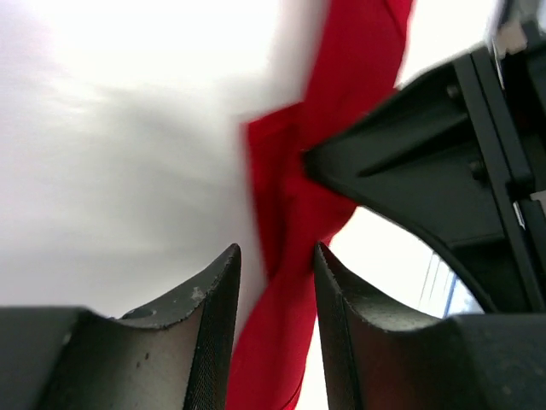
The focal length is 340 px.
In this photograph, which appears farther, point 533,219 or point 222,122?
point 222,122

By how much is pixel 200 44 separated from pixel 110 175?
0.060 metres

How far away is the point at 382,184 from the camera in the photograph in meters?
0.128

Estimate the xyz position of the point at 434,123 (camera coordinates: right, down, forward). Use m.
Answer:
(0.057, -0.030, 0.119)

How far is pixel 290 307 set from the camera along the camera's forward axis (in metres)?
0.166

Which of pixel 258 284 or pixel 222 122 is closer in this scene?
pixel 222 122

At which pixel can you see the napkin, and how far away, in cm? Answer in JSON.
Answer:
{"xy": [290, 213], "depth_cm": 16.0}

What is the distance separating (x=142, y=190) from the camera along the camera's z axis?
0.125 meters

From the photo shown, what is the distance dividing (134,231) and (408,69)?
20.1 centimetres

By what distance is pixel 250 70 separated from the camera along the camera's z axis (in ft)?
0.476

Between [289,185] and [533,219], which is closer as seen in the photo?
[533,219]

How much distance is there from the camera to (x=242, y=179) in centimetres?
15.3

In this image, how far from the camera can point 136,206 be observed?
0.408 ft

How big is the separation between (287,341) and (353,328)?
0.110m

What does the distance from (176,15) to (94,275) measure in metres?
0.098

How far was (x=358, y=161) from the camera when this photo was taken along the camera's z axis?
13.8 cm

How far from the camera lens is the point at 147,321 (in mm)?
69

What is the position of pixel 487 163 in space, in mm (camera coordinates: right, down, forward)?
(61, -12, 95)
